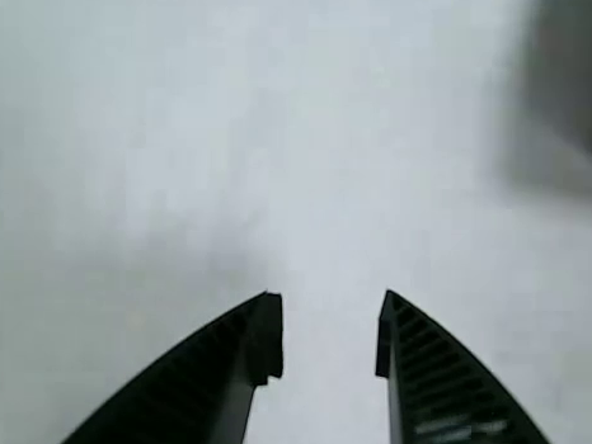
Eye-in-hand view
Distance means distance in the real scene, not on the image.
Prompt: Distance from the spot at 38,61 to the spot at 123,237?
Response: 8.0 cm

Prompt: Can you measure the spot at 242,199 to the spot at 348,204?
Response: 3.7 cm

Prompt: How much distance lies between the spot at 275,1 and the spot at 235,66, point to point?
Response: 3.5 cm

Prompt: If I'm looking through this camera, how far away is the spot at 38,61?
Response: 21.8 cm

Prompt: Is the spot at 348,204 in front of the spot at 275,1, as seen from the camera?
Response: yes

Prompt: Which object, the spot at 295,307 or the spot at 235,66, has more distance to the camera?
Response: the spot at 235,66

